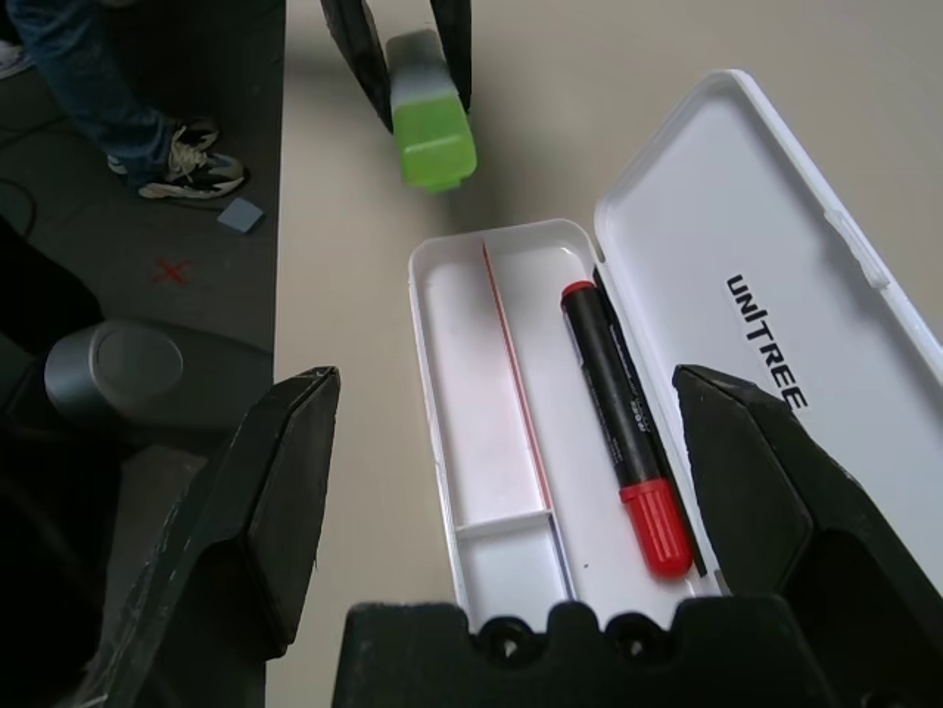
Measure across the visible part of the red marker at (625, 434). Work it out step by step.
Actual size ≈ 12.1 cm
Edges: (571, 286), (678, 579)
Size in the image = √((678 - 571)² + (579 - 286)²) = 312 px
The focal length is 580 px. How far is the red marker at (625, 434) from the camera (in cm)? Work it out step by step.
Depth = focal length · actual size / size in the image = 580 · 12.1 / 312 = 22.5 cm
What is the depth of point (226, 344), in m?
0.449
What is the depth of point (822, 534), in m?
0.073
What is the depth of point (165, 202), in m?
1.298
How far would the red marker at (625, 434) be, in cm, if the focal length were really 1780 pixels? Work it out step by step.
Depth = focal length · actual size / size in the image = 1780 · 12.1 / 312 = 69.0 cm
